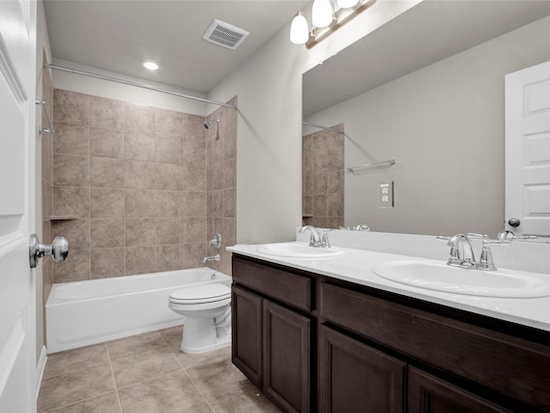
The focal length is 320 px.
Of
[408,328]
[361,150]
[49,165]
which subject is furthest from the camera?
[49,165]

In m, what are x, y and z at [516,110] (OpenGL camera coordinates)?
(0.91, 0.36, -1.17)

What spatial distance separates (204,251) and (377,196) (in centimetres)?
255

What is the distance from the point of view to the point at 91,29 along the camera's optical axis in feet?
8.09

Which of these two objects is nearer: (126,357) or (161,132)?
(126,357)

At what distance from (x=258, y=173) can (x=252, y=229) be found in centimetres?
50

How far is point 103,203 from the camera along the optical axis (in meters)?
3.17

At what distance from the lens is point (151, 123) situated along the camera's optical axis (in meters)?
3.42

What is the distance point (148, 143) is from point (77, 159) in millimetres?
678

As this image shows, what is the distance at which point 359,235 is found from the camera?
5.96 feet

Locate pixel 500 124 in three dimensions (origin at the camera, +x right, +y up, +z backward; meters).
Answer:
(0.88, 0.32, -1.21)

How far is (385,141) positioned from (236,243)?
1851mm

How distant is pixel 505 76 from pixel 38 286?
2.64 m

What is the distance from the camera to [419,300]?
936 mm

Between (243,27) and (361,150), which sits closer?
(361,150)

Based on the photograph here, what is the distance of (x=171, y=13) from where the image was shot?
7.37ft

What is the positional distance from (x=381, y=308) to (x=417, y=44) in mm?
1268

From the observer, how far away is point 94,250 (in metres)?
3.11

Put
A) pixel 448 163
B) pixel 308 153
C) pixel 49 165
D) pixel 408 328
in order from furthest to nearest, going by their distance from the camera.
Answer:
pixel 49 165 > pixel 308 153 > pixel 448 163 > pixel 408 328

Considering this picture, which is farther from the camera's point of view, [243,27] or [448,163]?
[243,27]

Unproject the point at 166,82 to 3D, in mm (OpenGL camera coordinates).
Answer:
(-1188, 1360, -3480)

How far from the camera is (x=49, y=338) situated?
2350 mm

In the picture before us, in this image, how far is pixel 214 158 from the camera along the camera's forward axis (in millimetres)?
3567
